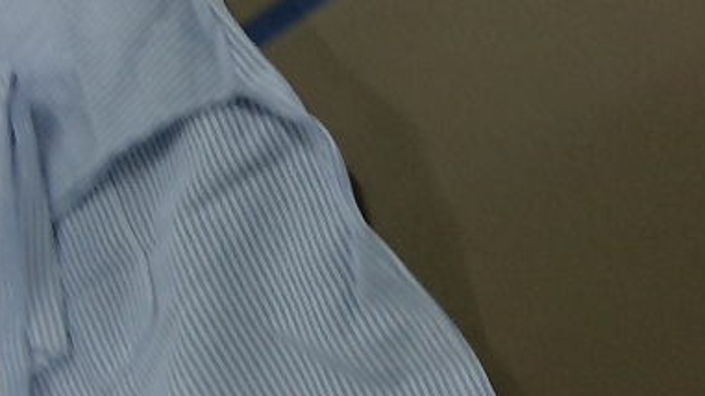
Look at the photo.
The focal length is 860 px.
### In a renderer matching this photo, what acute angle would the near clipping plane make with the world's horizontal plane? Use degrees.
16 degrees

